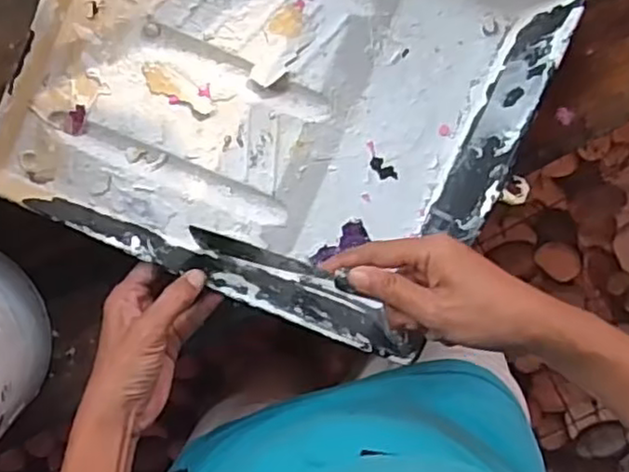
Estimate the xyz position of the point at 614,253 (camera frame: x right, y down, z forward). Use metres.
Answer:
(0.553, 0.031, 1.321)

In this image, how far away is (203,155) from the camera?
0.492m

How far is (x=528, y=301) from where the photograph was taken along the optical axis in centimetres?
41.1

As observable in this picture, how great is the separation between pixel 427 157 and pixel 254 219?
0.478 ft

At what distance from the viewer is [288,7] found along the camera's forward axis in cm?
48.4

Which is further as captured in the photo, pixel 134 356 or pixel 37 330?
pixel 37 330

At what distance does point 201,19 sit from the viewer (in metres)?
0.477

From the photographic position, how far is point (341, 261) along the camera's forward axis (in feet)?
1.513

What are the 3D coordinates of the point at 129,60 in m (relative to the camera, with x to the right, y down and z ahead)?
(-0.134, -0.127, 0.471)

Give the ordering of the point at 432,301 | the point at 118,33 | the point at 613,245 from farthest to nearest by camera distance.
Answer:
the point at 613,245, the point at 118,33, the point at 432,301

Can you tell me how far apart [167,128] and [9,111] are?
0.362 feet

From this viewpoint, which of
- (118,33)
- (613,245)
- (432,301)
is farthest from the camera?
(613,245)

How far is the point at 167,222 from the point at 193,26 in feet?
0.472

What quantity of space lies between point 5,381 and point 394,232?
31.2 centimetres

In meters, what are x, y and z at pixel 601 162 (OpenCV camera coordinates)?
(0.518, -0.136, 1.286)

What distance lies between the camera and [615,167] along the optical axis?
129.2cm

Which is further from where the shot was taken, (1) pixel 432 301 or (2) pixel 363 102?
(2) pixel 363 102

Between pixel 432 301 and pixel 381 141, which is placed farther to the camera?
pixel 381 141

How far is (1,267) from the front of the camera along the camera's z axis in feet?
1.679

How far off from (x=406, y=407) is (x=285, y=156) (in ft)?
0.687

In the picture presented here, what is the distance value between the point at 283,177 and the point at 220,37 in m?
0.113

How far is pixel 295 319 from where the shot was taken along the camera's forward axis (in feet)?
1.577

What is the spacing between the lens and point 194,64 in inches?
18.94
